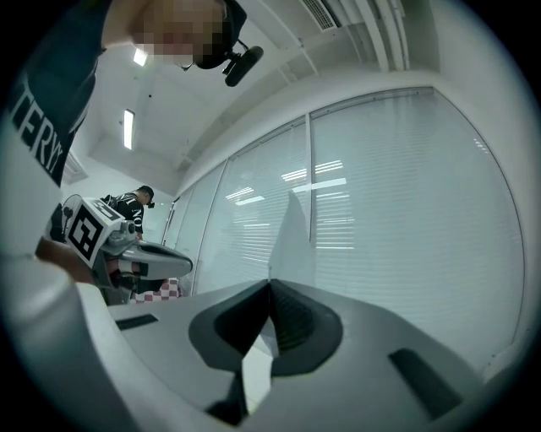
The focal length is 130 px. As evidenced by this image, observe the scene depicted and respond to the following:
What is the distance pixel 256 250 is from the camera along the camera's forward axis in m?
0.740

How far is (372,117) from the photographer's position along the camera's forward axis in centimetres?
55.4

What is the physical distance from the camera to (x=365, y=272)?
0.392 metres

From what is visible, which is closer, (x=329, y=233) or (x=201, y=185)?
(x=329, y=233)

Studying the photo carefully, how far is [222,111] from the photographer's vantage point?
1847 millimetres

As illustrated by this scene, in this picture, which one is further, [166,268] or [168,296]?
[168,296]

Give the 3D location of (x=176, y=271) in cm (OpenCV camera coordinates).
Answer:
(-14.0, 8.4, 15.5)

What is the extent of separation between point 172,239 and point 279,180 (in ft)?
7.477

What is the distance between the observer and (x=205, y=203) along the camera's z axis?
1462 mm

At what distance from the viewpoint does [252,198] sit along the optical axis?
3.081 ft

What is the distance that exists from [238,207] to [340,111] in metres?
1.087

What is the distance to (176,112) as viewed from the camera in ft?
5.870

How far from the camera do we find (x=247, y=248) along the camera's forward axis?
79.0 cm

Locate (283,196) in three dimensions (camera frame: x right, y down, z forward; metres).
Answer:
(0.077, -0.112, 0.767)

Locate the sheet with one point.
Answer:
(297, 229)

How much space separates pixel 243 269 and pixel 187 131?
10.244 ft

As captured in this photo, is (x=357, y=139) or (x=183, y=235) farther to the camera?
(x=183, y=235)

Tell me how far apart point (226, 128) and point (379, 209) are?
9.462ft
